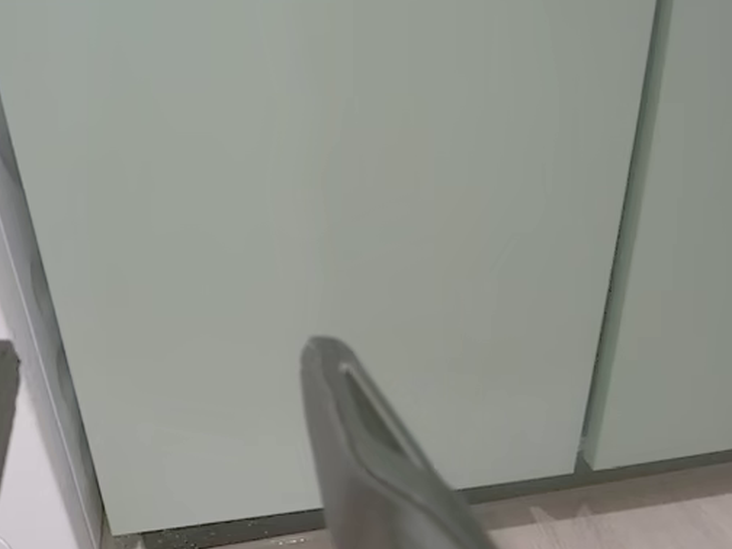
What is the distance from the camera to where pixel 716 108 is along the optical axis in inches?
22.33

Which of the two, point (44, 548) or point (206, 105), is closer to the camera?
point (206, 105)

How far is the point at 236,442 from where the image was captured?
1.931 ft

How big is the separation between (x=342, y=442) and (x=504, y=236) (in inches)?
19.27

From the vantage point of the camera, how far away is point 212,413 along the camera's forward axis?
0.567 metres

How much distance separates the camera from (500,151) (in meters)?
0.534

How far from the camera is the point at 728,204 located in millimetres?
608

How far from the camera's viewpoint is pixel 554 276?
0.598m

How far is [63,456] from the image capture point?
55.7 centimetres

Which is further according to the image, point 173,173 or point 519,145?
point 519,145

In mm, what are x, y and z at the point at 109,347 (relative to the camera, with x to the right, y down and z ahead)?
(-190, 56, 514)

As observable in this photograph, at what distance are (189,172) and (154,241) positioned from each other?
0.057 meters

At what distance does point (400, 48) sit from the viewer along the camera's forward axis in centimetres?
47.8

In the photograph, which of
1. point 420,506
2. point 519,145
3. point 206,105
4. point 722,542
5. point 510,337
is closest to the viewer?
point 420,506

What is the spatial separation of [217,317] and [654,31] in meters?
0.346

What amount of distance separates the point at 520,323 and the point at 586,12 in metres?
0.229

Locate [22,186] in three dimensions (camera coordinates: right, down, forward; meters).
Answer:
(-0.233, -0.063, 0.457)

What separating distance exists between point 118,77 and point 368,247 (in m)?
0.215

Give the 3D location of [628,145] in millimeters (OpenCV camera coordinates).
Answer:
(174, -88, 562)

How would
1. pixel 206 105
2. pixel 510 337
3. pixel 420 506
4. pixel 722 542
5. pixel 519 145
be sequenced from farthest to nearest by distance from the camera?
1. pixel 722 542
2. pixel 510 337
3. pixel 519 145
4. pixel 206 105
5. pixel 420 506

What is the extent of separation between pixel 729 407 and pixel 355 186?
0.415 m

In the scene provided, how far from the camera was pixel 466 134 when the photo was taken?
521mm

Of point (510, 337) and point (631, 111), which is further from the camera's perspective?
point (510, 337)
